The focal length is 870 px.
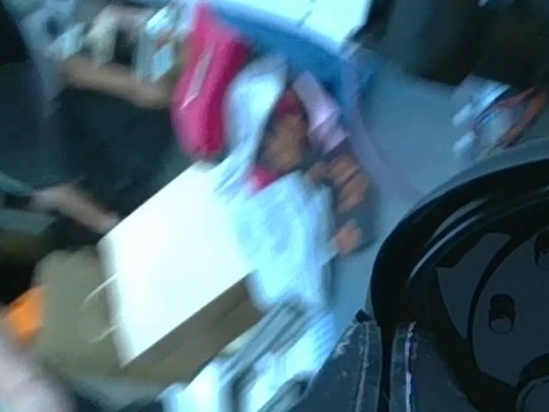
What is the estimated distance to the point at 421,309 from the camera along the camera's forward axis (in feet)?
0.476

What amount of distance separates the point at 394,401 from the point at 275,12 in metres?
0.533

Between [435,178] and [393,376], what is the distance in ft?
2.230

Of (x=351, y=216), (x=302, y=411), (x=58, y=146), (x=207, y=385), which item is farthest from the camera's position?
(x=207, y=385)

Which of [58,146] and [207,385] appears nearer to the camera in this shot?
[58,146]

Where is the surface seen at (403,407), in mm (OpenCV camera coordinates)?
(16, 24, 103)

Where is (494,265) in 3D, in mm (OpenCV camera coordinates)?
(37, 10, 144)

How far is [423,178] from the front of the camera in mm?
807

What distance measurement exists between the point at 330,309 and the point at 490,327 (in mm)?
813

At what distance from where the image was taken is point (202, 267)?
1450 mm

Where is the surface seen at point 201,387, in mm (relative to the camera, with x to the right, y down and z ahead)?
(-100, 257, 1240)

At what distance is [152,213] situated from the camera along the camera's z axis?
1.558 meters

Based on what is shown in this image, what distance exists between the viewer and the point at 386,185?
87.7 cm

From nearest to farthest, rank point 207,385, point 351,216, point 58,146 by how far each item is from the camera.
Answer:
1. point 58,146
2. point 351,216
3. point 207,385

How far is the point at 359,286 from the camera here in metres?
0.900

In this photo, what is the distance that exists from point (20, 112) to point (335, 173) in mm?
633

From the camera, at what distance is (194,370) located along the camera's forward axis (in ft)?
5.057

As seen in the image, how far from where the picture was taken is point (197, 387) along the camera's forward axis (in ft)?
4.096

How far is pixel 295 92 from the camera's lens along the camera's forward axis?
1015 millimetres

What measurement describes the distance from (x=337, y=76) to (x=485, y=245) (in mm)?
854

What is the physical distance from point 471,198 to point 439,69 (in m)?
0.469
